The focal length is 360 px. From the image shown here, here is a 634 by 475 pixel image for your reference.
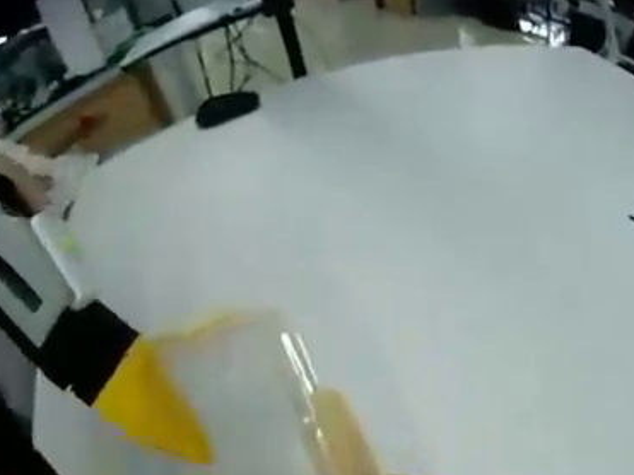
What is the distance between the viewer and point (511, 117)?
40.5 centimetres

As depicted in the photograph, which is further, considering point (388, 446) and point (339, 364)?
point (339, 364)

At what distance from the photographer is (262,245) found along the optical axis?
0.30m

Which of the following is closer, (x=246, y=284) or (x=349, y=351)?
(x=349, y=351)

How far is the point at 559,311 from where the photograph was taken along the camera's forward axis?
0.21 m

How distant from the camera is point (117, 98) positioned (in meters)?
1.57

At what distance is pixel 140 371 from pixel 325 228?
0.22 meters

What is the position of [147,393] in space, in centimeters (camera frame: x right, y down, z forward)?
(-5.1, 4.6, 9.4)

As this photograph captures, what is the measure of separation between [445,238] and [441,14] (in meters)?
5.10

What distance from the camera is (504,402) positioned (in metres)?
0.18

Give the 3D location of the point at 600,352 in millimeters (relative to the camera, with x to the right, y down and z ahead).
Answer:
(195, 65, 182)

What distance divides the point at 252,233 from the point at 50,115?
196.8 centimetres

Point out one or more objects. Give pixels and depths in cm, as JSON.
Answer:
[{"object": "yellow latch", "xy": [342, 445], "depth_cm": 17.8}]

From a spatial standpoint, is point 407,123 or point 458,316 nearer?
point 458,316

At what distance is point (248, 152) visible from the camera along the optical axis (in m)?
0.42

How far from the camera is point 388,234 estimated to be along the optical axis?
0.29 meters

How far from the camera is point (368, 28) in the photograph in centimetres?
372.1

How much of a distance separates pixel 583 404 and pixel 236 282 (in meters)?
0.27
